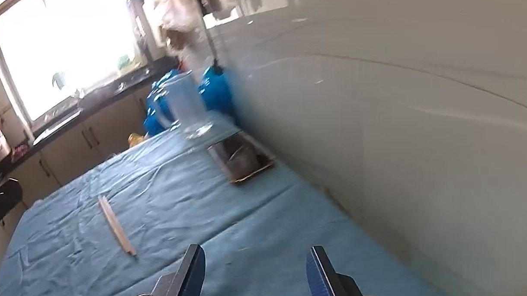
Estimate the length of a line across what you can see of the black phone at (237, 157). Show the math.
Actual span ≈ 8.0 cm
Opposite edges: (220, 167), (259, 146)
Apparent span = √((259 − 220)² + (167 − 146)²) = 44 px
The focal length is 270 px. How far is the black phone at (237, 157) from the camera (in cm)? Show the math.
Distance from the camera = focal length × actual span ÷ apparent span = 270 × 8.0 ÷ 44 = 49.1 cm
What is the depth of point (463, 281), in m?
0.278
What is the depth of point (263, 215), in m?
0.347
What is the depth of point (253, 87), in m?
0.669
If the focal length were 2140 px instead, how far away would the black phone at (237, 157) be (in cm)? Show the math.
Distance from the camera = focal length × actual span ÷ apparent span = 2140 × 8.0 ÷ 44 = 389.1 cm
